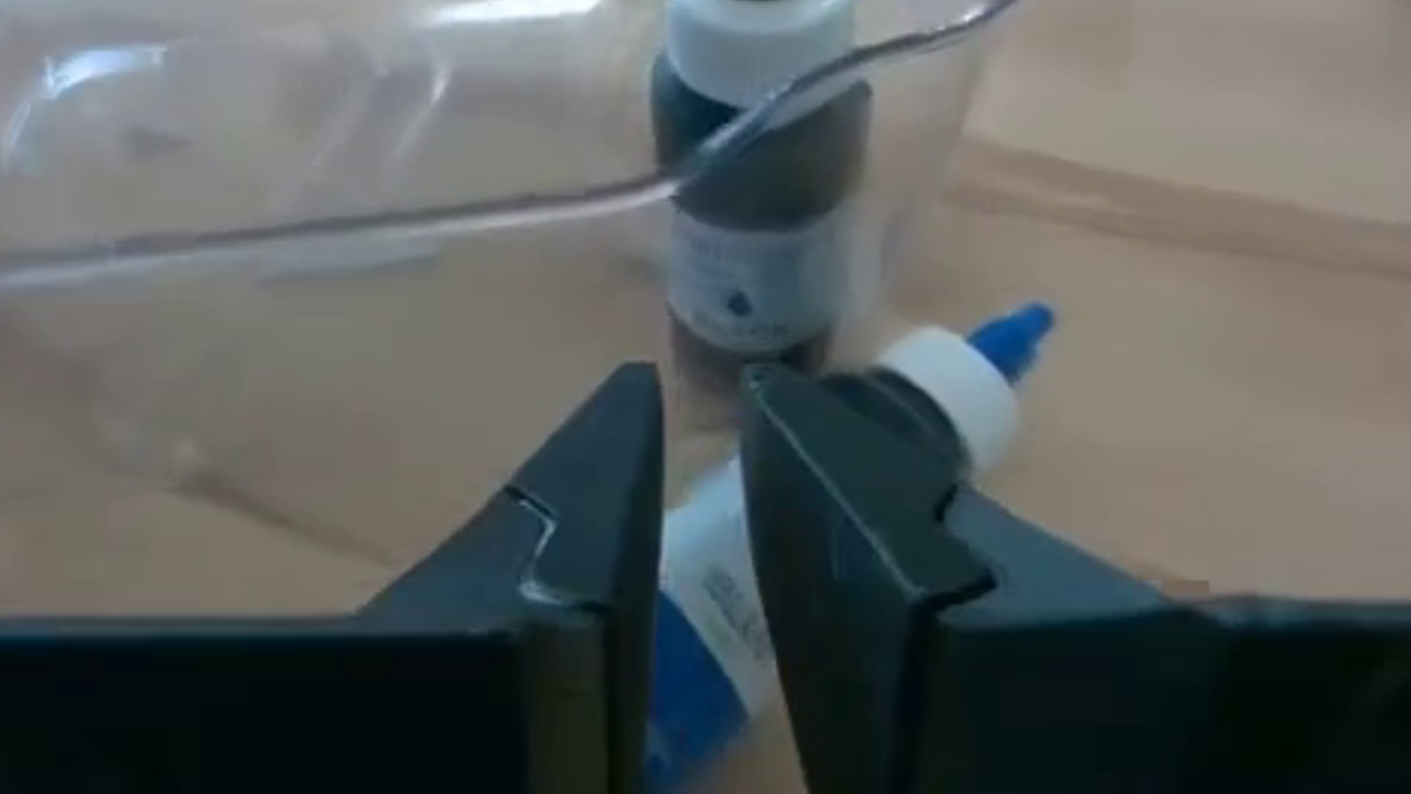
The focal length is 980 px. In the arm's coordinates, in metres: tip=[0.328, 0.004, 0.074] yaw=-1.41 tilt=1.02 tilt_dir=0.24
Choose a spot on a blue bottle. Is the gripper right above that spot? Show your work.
Blue bottle: pixel (949, 392)
Going straight down, the gripper lands at: (747, 645)
Error right in the picture ~ 0.040 m
Error up in the picture ~ 0.036 m
Picture right, in the arm's axes = (cos(yaw), sin(yaw)) = (cos(-1.41), sin(-1.41)) = (0.160, -0.987)
Picture up, in the arm's axes = (-sin(yaw), cos(yaw)) = (0.987, 0.160)
Move = error right * picture right + error up * picture up = 0.040 * (0.160, -0.987) + 0.036 * (0.987, 0.160) = (0.042, -0.034) m
New position = tip + move = (0.328, 0.004) + (0.042, -0.034) = (0.370, -0.030) m
Length of the move = sqrt(0.042**2 + (-0.034)**2) = 0.054 m
Lined up (within 0.02 m)? 0.054 >= 0.02, so no
